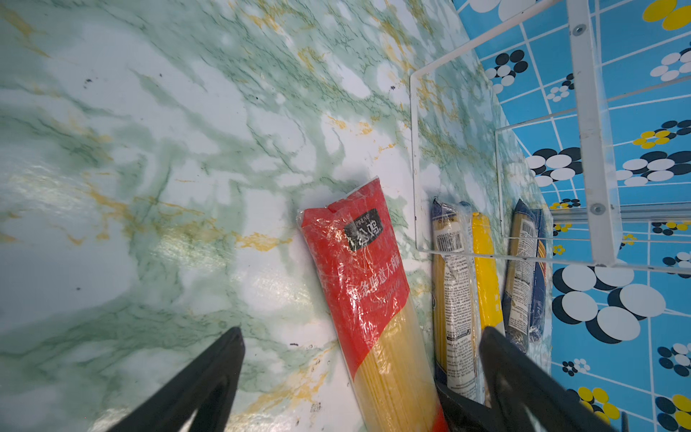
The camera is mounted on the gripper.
How far away is the red-ended pack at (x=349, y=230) from the hand's fingertips in inches? Answer: 3.7 inches.
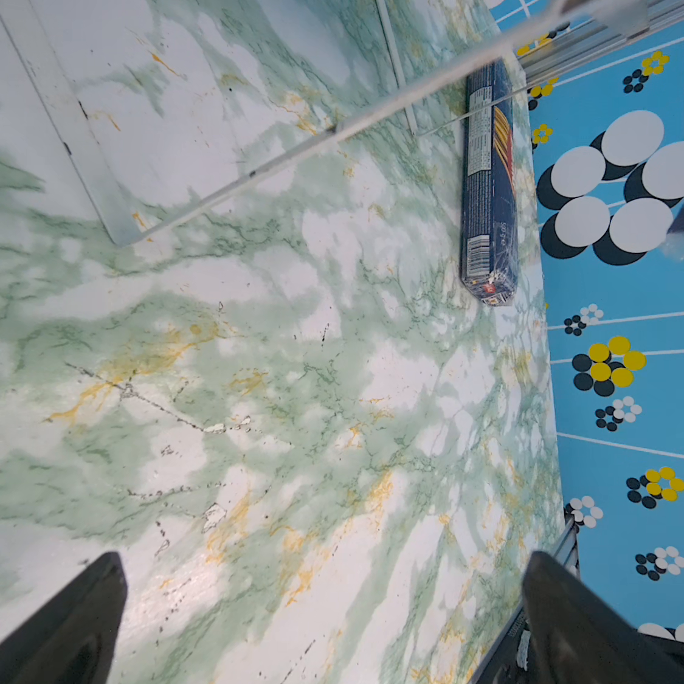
How far away is the navy cardboard Barilla box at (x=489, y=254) from the hand's fingertips in inches? Answer: 14.2 inches.
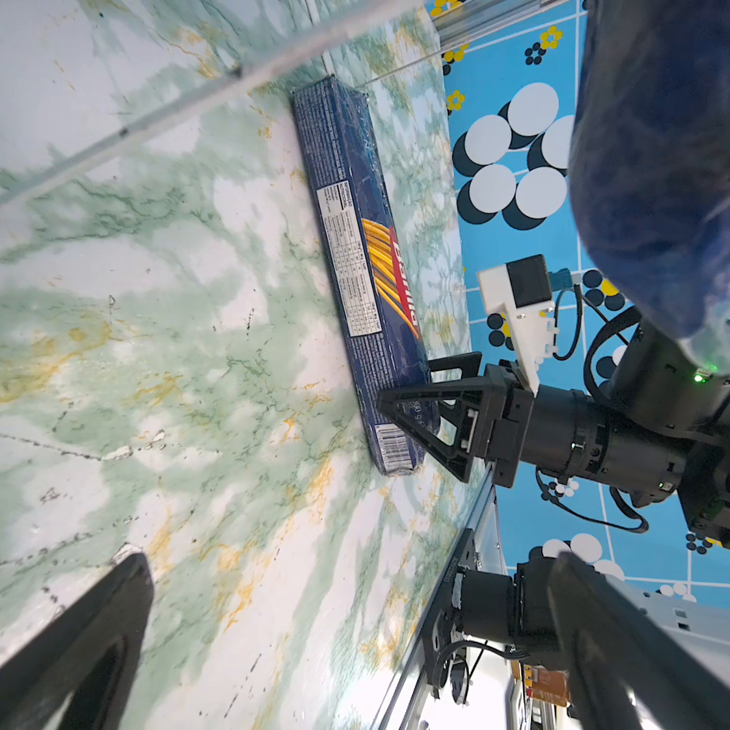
How far away is the navy cardboard Barilla box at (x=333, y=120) from the hand's fingertips in inches? Answer: 10.0 inches.
